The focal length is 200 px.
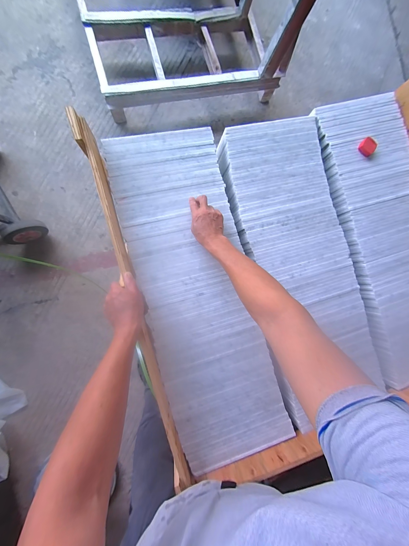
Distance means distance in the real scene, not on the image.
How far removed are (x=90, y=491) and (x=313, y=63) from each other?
2.53 metres

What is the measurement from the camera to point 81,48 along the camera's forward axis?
1288 mm

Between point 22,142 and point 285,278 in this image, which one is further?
point 22,142

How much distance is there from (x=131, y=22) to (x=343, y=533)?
6.690 feet

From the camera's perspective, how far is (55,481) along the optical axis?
0.710ft

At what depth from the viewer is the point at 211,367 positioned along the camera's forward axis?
1.811 ft

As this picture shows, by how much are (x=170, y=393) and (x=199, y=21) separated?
2.03 metres

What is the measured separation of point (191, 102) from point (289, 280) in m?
1.40

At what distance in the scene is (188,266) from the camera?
54.7 cm

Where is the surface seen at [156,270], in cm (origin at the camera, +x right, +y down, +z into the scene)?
(-12.8, -0.8, 53.5)

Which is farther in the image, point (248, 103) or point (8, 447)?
point (248, 103)

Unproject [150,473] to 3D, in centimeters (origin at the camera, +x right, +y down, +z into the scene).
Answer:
(-15.4, 56.8, 56.6)

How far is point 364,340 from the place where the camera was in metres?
0.65

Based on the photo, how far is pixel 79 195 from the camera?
3.929 feet

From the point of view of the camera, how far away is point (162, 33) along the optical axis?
4.128 ft

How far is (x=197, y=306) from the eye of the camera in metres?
0.55

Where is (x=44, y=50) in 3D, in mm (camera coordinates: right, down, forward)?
(-1005, -1395, 1247)

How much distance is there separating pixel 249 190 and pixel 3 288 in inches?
56.14

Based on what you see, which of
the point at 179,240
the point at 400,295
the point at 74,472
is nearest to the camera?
the point at 74,472

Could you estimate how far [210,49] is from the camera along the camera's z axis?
123.7 cm

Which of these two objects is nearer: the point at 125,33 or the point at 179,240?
the point at 179,240

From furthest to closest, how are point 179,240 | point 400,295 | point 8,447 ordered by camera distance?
point 8,447
point 400,295
point 179,240

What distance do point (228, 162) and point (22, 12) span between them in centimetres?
191.6
